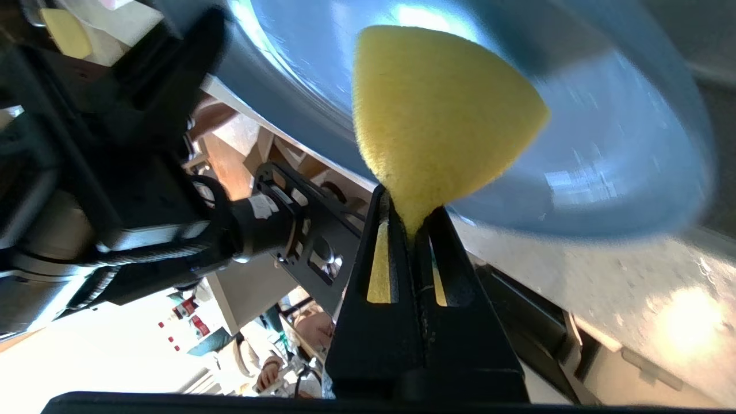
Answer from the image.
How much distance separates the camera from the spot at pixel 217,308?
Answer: The depth is 158.0 cm.
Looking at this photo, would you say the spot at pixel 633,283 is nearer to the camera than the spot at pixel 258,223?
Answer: yes
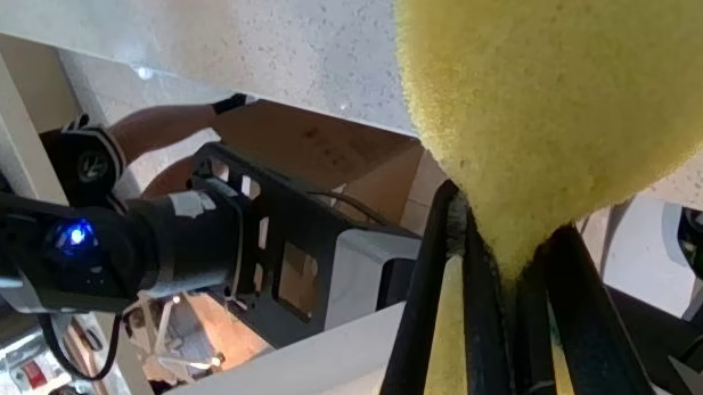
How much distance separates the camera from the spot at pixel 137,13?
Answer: The depth is 65.4 cm.
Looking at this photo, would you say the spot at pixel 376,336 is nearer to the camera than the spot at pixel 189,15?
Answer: yes
